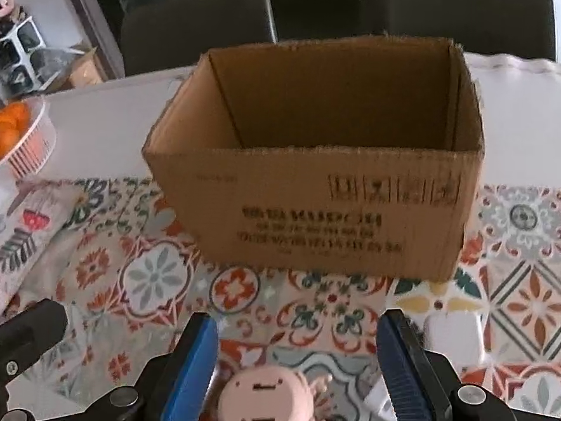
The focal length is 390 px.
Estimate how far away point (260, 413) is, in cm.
24.6
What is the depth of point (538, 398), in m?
0.237
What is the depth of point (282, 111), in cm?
38.8
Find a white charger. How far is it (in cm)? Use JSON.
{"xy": [456, 337], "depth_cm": 25.9}
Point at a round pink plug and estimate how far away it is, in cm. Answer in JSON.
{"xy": [266, 413], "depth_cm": 24.5}
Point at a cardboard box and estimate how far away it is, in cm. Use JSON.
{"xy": [322, 190], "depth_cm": 25.4}
